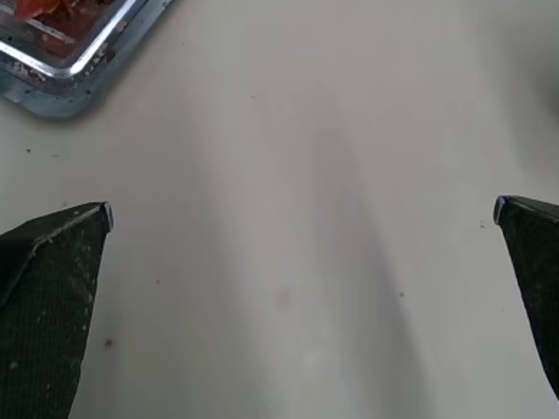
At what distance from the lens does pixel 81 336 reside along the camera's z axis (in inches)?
3.49

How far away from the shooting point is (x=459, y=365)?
164mm

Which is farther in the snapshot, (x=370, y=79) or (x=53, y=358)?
(x=370, y=79)

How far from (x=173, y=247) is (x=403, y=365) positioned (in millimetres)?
77

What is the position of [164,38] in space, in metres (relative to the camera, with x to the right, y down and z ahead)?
(-0.040, -0.060, 0.195)

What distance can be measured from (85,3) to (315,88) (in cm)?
8.5

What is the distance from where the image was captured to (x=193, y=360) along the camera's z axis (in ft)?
0.542

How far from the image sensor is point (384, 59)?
0.195 meters

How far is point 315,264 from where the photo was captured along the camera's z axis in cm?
17.4

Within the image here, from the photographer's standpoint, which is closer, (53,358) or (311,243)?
(53,358)

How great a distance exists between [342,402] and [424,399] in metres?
0.023

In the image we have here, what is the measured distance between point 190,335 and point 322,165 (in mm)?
67

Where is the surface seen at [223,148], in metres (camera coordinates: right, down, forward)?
(-0.018, -0.020, 0.185)

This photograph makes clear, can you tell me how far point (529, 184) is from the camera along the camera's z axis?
0.183 meters

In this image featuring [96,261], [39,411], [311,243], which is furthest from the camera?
[311,243]

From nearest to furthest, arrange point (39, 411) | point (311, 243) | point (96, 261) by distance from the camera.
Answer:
point (39, 411)
point (96, 261)
point (311, 243)

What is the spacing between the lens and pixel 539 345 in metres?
0.090

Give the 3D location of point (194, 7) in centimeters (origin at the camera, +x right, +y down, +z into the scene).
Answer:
(-3.0, -7.3, 19.9)

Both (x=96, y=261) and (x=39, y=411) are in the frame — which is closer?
(x=39, y=411)

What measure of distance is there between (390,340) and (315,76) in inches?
3.54

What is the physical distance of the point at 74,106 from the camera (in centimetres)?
18.0

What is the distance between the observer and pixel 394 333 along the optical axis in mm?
168

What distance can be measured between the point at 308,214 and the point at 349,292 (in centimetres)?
2.7
